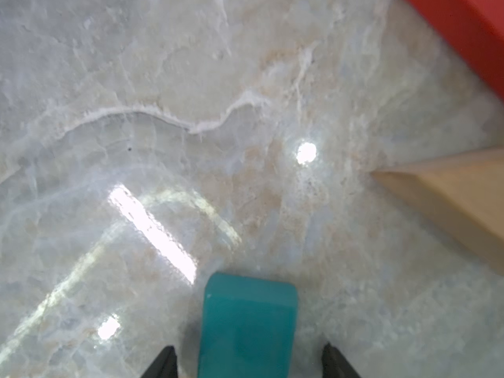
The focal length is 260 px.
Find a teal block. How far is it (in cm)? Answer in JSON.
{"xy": [250, 308], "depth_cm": 8.3}
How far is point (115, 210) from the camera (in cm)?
9.7
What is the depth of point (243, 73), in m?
0.087
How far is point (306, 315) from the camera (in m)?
0.098
